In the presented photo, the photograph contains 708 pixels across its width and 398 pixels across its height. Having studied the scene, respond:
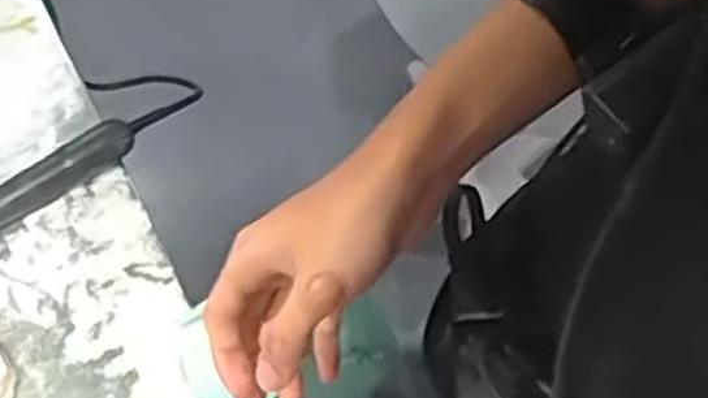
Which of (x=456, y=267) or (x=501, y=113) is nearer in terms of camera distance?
(x=501, y=113)

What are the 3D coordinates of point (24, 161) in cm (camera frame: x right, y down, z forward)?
(-22.0, -2.5, 65.5)

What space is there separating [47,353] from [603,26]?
0.36 m

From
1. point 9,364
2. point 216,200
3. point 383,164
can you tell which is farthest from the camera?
point 216,200

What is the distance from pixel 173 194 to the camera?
1585 mm

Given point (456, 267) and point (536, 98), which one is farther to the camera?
point (456, 267)

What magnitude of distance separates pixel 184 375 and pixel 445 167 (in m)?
0.23

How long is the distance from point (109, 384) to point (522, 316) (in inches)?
9.44

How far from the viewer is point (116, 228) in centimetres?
62.2

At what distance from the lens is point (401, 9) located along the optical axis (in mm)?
1153

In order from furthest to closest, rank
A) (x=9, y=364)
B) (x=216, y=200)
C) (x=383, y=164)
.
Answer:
(x=216, y=200) > (x=9, y=364) > (x=383, y=164)

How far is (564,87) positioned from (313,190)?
122mm

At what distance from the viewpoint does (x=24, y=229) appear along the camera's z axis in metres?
0.62

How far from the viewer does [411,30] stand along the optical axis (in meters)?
1.16

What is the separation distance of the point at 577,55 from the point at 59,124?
378 mm

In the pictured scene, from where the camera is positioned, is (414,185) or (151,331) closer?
(414,185)

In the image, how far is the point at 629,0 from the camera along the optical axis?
0.42 metres

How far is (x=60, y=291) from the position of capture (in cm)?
60.0

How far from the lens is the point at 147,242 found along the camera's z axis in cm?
61.8

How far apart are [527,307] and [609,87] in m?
0.16

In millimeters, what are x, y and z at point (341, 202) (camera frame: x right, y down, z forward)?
(-5, 1, 425)

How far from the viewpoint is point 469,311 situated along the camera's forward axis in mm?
585

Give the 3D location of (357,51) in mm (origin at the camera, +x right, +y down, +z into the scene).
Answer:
(5, -249, 1663)
